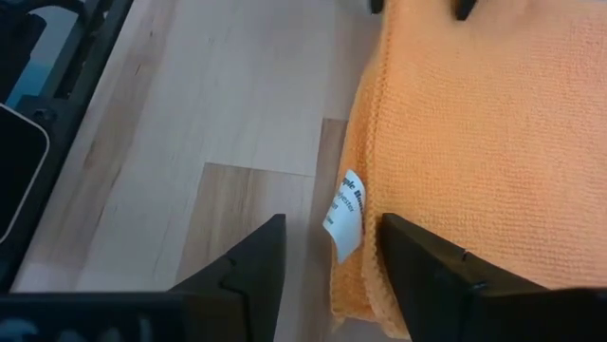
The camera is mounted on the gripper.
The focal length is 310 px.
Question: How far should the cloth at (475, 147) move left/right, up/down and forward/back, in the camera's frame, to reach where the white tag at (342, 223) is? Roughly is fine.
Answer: left 0.05 m, down 0.03 m and back 0.02 m

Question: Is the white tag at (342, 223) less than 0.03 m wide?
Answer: yes

